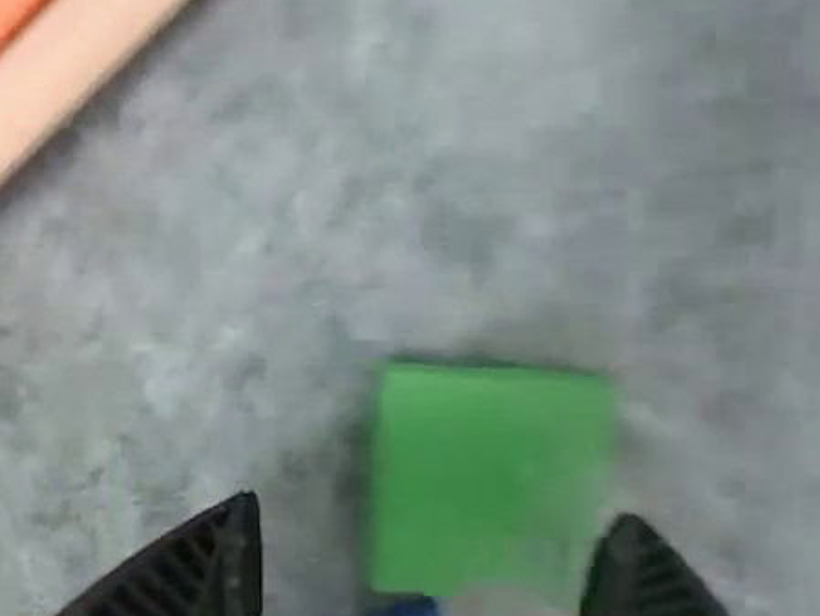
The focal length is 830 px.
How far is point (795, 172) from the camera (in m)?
0.131
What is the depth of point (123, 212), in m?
0.119
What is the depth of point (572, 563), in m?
0.139
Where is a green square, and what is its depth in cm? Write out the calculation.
Location: (492, 456)
Opposite edges: (480, 582), (498, 369)
Apparent span = sqrt((498 - 480)^2 + (582 - 369)^2) = 214 px
Real span ≈ 3.5 cm
Depth = focal length * real span / apparent span = 830 * 3.5 / 214 = 13.6 cm
